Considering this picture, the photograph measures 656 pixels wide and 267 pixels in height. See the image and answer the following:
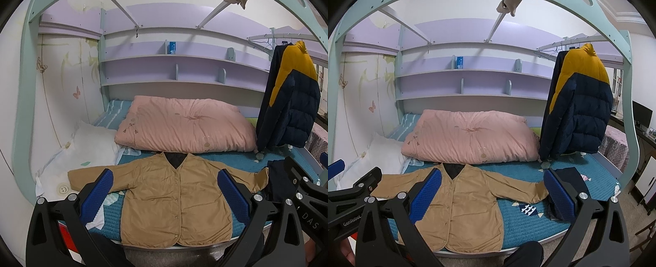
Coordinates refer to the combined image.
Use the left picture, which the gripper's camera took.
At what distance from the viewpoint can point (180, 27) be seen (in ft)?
2.97

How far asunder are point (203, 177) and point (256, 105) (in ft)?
3.97

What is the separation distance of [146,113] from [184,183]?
0.51 metres

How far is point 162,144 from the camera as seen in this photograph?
2.550ft

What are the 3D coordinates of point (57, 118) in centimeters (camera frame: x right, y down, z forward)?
(-65.3, -9.5, 60.1)

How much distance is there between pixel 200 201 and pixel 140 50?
4.148 ft

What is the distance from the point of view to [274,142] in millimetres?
594

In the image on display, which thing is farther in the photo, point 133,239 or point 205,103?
point 205,103

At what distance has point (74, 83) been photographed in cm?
72.0

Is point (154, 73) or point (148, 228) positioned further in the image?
point (154, 73)

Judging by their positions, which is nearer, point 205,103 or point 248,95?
point 205,103

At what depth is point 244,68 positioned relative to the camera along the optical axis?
1038mm

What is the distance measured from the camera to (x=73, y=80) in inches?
27.85

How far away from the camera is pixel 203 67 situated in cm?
109.3

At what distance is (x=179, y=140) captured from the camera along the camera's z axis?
30.31 inches

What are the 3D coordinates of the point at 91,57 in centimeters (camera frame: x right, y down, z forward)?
(-64.2, -67.2, 88.9)

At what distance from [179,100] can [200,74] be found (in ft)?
1.26
